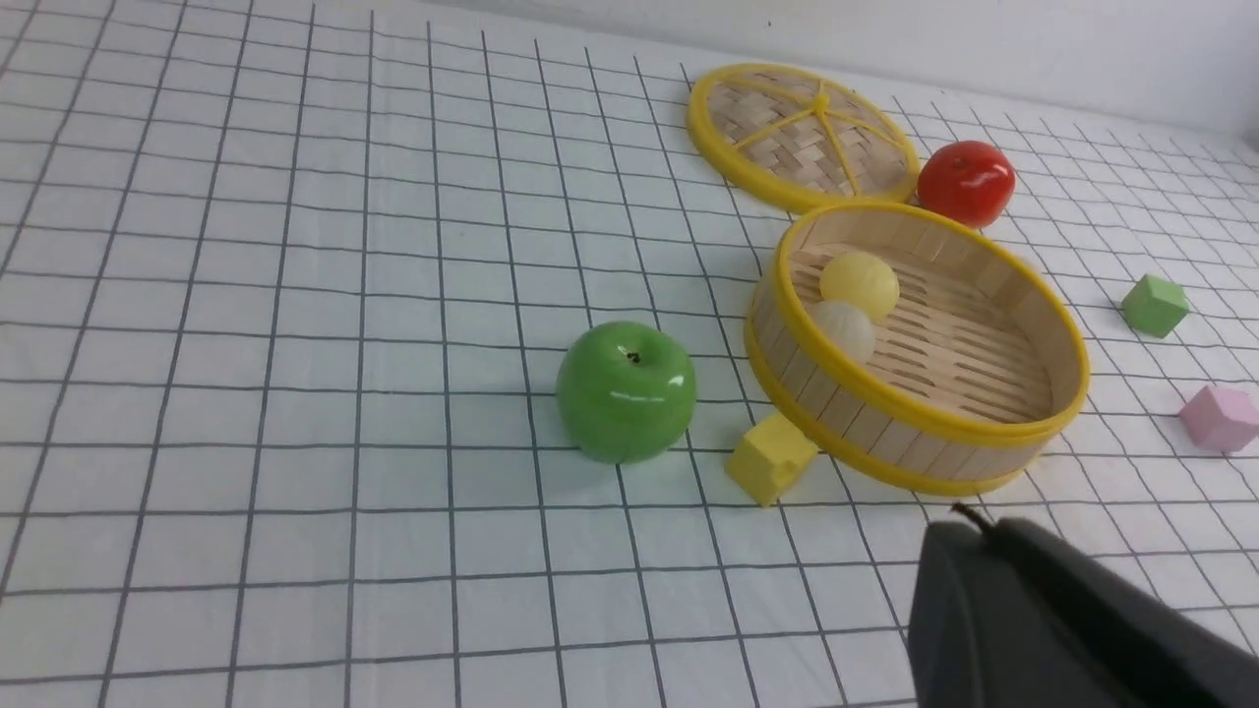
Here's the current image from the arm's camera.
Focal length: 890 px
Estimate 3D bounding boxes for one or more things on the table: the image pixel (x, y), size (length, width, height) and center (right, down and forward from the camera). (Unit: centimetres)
1. green apple: [626, 392], [7.5, 5.4, 7.1], [-0.6, 3.0, 50.3] cm
2. yellow cube: [771, 456], [3.7, 3.3, 3.9], [8.3, 6.6, 52.4] cm

